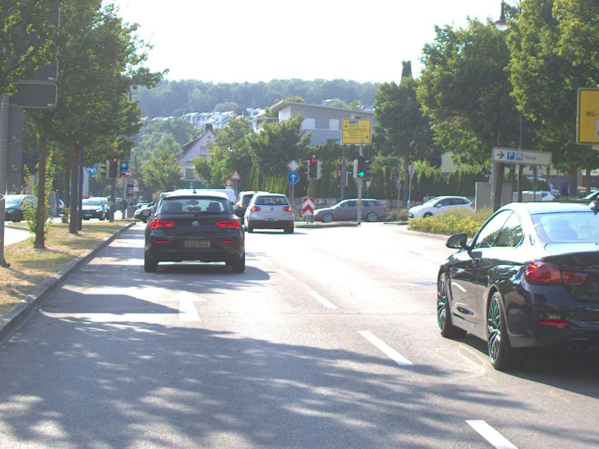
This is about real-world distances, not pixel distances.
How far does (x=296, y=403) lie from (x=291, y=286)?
41.6 feet

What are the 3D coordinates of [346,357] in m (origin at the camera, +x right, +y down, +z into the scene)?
(0.42, 1.17, 13.68)

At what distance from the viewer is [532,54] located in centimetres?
4113

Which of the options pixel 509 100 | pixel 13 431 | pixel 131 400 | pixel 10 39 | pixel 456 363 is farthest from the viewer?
pixel 509 100

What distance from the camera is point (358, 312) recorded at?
734 inches

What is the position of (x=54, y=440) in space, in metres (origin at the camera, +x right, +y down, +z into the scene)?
(-1.45, 1.27, 9.03)

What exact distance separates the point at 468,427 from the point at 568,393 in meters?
2.00

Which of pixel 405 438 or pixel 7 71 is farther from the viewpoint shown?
pixel 7 71

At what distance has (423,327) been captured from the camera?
661 inches

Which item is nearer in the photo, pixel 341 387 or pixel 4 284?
pixel 341 387

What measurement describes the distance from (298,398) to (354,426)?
57.5 inches

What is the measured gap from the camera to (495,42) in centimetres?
5158

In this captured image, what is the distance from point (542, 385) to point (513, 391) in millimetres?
534

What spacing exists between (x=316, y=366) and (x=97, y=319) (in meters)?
4.98

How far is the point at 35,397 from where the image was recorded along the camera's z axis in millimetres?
10805

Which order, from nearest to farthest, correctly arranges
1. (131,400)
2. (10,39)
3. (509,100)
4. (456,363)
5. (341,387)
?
(131,400) → (341,387) → (456,363) → (10,39) → (509,100)

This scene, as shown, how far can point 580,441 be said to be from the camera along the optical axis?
31.0ft

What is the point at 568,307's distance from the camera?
11.5 m

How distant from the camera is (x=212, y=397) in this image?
10992mm

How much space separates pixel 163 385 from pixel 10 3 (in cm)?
1004

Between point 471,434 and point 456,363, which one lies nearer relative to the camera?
point 471,434

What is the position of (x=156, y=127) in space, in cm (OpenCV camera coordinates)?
(-609, -411, 6531)

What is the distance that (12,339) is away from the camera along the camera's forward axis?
46.3ft
